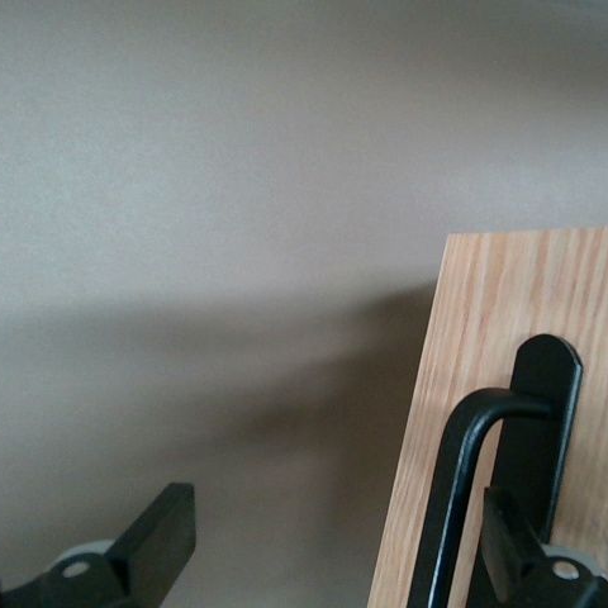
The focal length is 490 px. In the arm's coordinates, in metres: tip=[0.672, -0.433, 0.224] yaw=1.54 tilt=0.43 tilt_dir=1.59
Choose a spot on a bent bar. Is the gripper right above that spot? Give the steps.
Bent bar: pixel (464, 494)
Going straight down, the gripper lands at: (225, 340)
Gap right in the image: about 0.034 m
Gap up in the image: about -0.006 m
Image right, in the arm's axes = (cos(yaw), sin(yaw)) = (cos(1.54), sin(1.54)) = (0.031, 1.000)
Image up, in the arm's axes = (-sin(yaw), cos(yaw)) = (-1.000, 0.031)
Move = gap right * image right + gap up * image up = 0.034 * (0.031, 1.000) + (-0.006) * (-1.000, 0.031) = (0.007, 0.034) m
New position = tip + move = (0.672, -0.433) + (0.007, 0.034) = (0.679, -0.399) m
Distance to move = sqrt(0.007^2 + 0.034^2) = 0.035 m
Lined up (within 0.02 m)? 0.035 >= 0.02, so no
